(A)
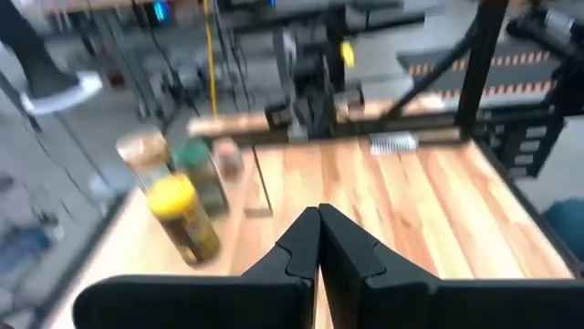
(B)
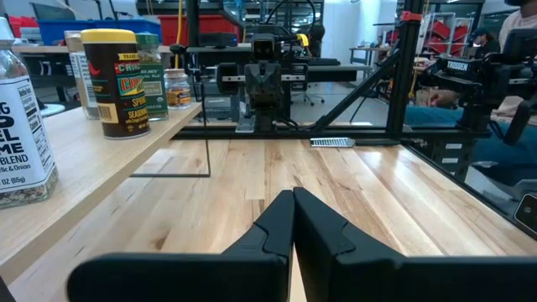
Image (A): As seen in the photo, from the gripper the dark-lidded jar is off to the left.
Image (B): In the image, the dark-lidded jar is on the left.
